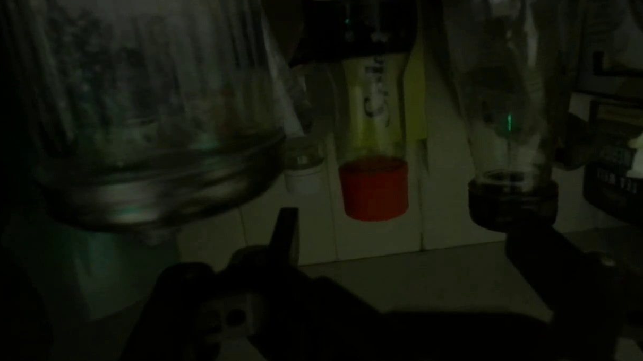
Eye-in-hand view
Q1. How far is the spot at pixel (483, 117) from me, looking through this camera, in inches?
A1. 7.0

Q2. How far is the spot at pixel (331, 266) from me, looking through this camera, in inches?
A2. 14.5

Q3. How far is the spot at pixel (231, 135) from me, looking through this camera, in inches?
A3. 4.3

